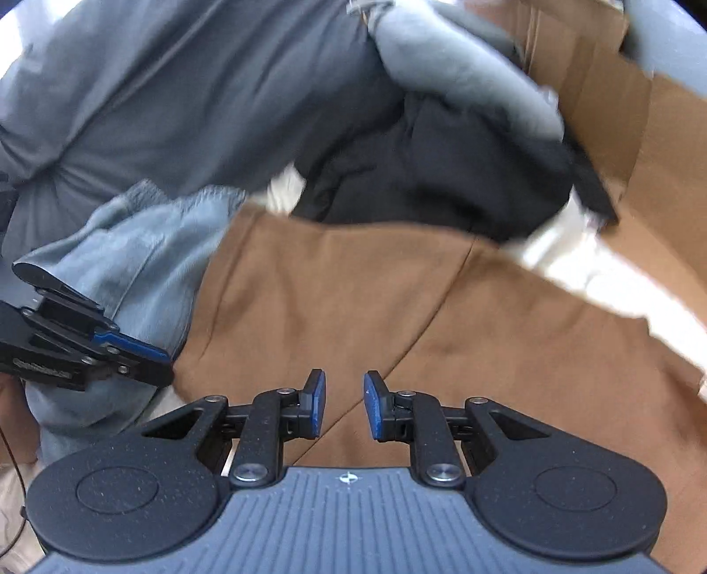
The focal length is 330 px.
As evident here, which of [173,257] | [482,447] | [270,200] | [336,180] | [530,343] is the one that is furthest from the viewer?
[270,200]

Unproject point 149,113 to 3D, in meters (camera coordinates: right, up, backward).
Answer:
(-0.228, 0.213, -0.272)

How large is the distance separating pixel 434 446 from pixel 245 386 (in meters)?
0.176

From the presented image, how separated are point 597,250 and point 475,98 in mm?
192

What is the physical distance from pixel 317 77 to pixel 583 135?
39.7cm

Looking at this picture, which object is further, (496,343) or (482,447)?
(496,343)

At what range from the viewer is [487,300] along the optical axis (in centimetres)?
22.3

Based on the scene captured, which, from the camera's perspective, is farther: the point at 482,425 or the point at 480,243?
the point at 480,243

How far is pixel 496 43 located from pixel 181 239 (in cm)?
47.7

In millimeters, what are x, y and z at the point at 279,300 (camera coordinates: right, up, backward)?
(-54, 1, -245)

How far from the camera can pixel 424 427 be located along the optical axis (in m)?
0.077

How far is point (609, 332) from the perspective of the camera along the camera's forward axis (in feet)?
0.693

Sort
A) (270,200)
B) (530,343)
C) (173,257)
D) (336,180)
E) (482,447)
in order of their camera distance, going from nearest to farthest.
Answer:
(482,447) → (530,343) → (173,257) → (336,180) → (270,200)

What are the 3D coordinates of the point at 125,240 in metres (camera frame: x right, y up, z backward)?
(-0.209, 0.056, -0.248)

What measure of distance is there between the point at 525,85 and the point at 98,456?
1.281 feet

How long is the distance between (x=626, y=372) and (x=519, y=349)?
10.7 cm

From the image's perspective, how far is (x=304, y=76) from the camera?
0.292m

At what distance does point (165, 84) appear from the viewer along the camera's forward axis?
0.854 ft

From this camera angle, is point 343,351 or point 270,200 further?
point 270,200

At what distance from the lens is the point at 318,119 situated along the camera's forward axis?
0.319 meters

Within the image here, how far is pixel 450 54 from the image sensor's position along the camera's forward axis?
0.236 m

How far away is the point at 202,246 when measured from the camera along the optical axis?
250 millimetres

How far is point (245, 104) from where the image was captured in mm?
297
